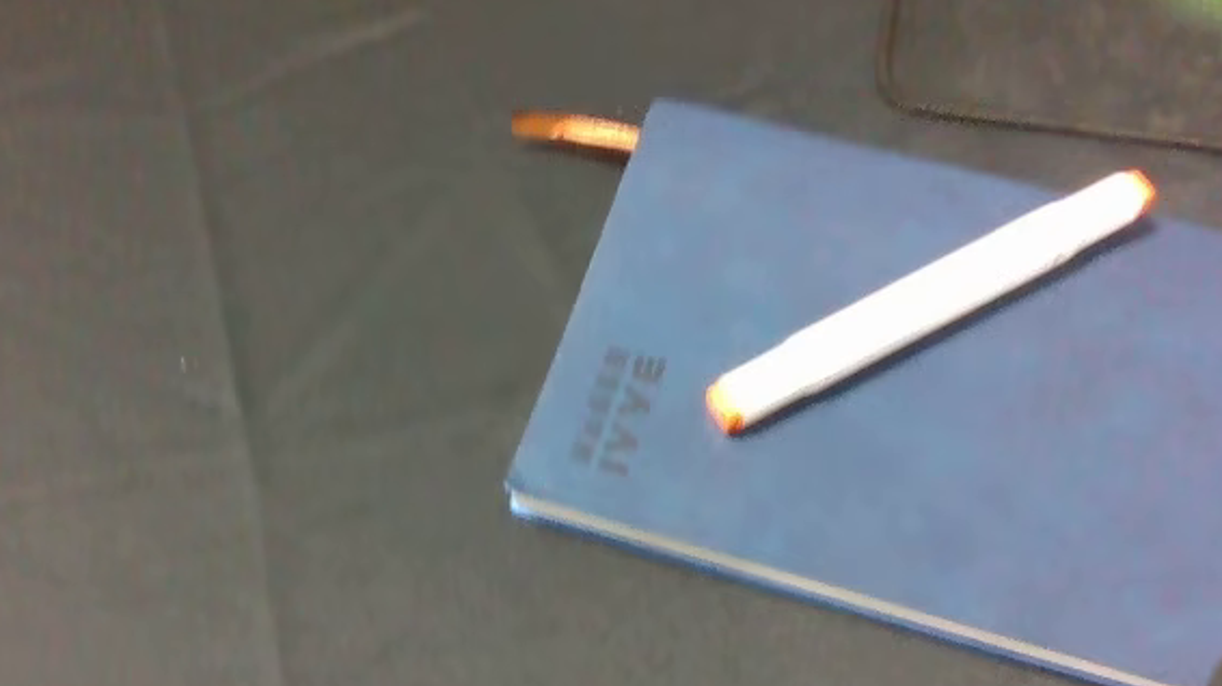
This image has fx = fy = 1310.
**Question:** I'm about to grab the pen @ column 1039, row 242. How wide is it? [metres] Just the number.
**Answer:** 0.019

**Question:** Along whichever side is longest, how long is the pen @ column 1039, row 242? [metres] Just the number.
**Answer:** 0.153

